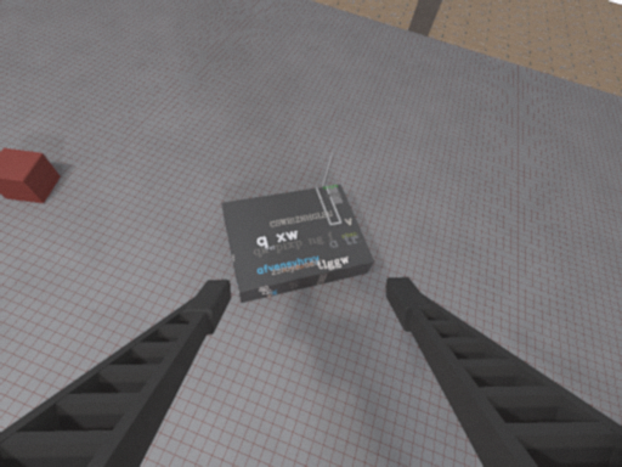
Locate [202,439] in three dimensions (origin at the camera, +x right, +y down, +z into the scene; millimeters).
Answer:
(-99, 187, 303)

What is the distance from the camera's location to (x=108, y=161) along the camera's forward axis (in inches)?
17.97

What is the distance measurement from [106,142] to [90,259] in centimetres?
18.8

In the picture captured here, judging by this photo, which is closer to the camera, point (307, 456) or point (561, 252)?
point (307, 456)

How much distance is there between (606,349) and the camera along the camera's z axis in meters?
0.399

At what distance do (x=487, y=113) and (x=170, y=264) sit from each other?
1.987 feet

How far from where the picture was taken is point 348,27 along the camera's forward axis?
72.9 cm

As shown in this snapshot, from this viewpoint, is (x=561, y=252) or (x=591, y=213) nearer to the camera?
(x=561, y=252)

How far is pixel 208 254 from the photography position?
0.401 metres

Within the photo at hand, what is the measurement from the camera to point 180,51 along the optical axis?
608mm

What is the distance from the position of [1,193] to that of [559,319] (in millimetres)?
693

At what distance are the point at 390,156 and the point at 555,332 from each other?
32.2cm

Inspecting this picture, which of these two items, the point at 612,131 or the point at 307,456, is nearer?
the point at 307,456

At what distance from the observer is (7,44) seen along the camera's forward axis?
559 millimetres

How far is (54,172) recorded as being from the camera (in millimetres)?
419

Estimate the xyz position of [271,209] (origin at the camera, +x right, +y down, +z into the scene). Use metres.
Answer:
(-0.048, -0.029, 0.406)

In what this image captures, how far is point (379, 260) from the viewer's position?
1.397 ft
